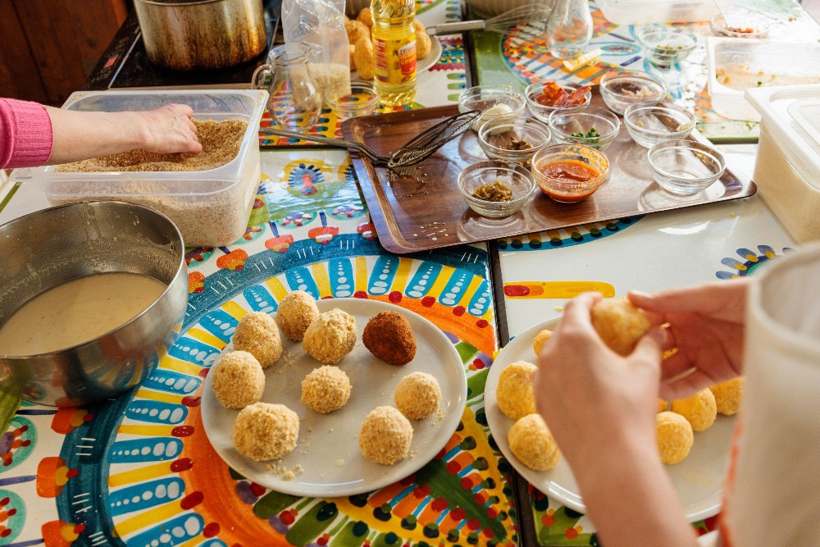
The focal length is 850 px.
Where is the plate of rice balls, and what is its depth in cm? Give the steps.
Pixel: (331, 396)
Endpoints: (203, 408), (464, 381)
Apparent size = √((464 - 203)² + (408 - 381)²) = 262 px
Real size ≈ 24.1 cm
Distance = focal length · real size / apparent size = 850 · 24.1 / 262 = 78.2 cm
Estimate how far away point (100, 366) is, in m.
0.76
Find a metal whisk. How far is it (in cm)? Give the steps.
Pixel: (407, 149)
Endpoints: (261, 131), (469, 128)
Apparent size = √((469 - 261)² + (131 - 128)²) = 208 px
Real size ≈ 26.8 cm
Distance = focal length · real size / apparent size = 850 · 26.8 / 208 = 109.5 cm
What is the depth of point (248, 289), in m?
0.93
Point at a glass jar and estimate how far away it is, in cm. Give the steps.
Pixel: (289, 87)
Endpoints: (279, 46), (302, 132)
Apparent size = √((302 - 279)² + (132 - 46)²) = 89 px
Real size ≈ 12.3 cm
Distance = focal length · real size / apparent size = 850 · 12.3 / 89 = 117.5 cm
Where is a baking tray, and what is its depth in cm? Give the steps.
Pixel: (453, 222)
Endpoints: (358, 180), (752, 193)
Apparent size = √((752 - 358)² + (193 - 180)²) = 394 px
Real size ≈ 47.5 cm
Distance = focal length · real size / apparent size = 850 · 47.5 / 394 = 102.5 cm
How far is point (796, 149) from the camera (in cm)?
93.3
